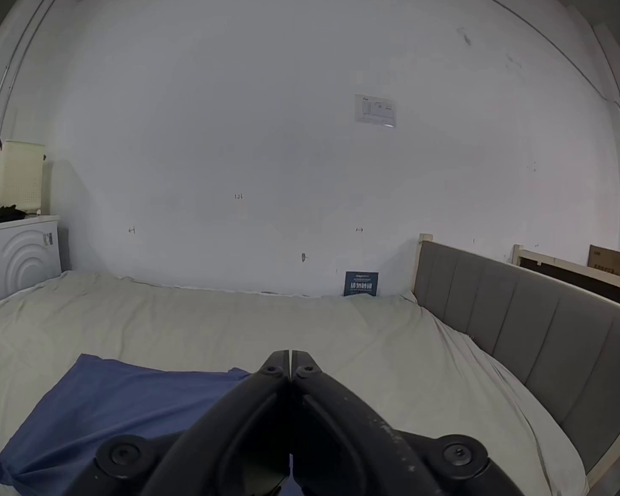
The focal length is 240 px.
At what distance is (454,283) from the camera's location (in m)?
0.810

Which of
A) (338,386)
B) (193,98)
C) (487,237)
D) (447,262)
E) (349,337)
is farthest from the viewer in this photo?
(487,237)

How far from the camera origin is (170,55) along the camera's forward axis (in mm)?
964

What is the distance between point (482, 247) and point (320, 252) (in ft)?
3.352

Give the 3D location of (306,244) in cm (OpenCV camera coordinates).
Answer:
(-1.7, -1.7, 119.3)

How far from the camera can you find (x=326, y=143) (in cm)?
112.3

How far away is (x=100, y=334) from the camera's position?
1.718 feet

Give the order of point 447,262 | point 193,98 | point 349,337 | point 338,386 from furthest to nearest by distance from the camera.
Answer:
point 193,98 → point 447,262 → point 349,337 → point 338,386

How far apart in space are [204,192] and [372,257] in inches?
36.28

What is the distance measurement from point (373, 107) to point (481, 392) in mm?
1281

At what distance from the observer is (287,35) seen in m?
1.002

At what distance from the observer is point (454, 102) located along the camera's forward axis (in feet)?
3.658

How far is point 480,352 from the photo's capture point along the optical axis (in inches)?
21.95

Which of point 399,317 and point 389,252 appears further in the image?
point 389,252

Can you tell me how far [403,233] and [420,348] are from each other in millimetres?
689

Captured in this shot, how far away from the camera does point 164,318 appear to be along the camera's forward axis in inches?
28.87

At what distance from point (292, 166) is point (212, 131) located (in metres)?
0.462

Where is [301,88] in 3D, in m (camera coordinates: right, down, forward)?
(-0.033, -0.820, 1.067)

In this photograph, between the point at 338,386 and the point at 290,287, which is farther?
the point at 290,287

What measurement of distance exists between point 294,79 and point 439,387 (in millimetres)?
1406

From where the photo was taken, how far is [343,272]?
4.020 feet

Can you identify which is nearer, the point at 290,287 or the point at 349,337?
the point at 349,337

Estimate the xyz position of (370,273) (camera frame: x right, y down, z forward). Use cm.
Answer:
(31.8, 13.3, 123.5)
